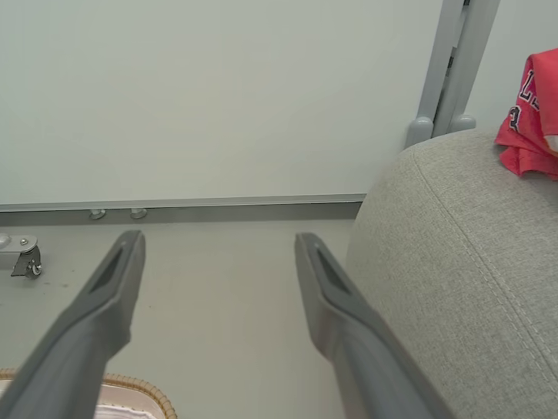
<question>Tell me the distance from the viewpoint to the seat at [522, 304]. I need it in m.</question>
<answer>0.26</answer>
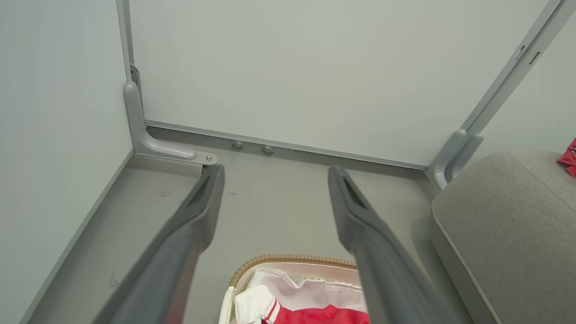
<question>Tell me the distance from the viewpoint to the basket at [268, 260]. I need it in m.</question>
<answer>0.41</answer>
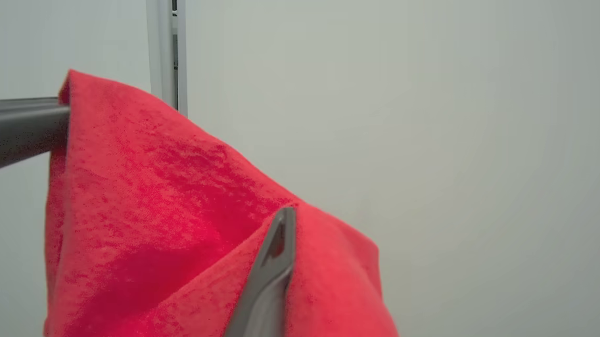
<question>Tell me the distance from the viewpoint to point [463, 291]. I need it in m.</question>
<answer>0.58</answer>
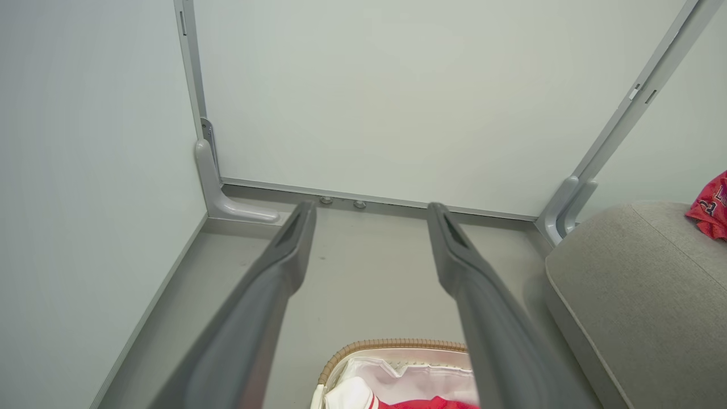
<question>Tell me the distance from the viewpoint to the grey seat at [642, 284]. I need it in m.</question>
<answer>0.41</answer>
